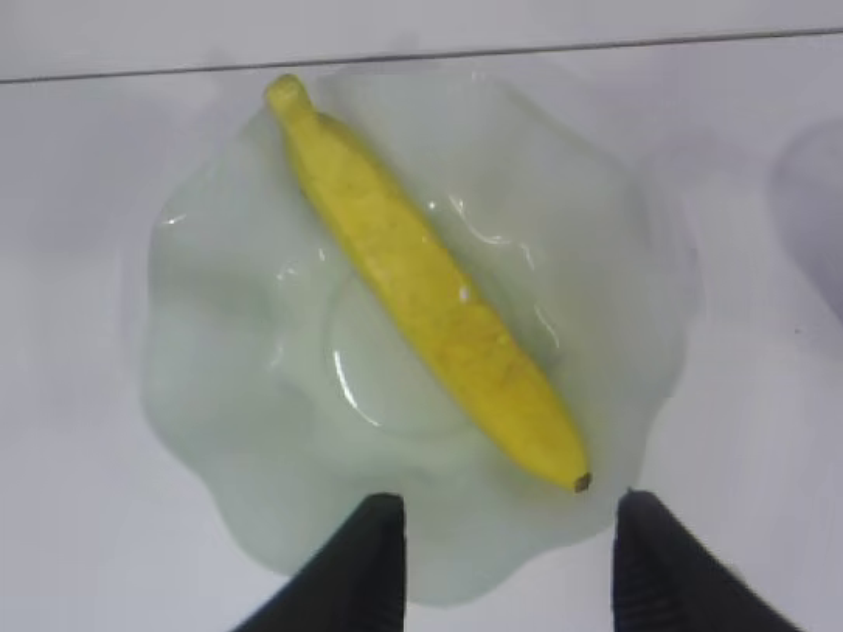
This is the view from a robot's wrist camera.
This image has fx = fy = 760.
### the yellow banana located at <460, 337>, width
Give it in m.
0.035 meters

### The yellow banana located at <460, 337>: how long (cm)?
19.2 centimeters

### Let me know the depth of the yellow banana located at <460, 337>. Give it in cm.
31.9 centimeters

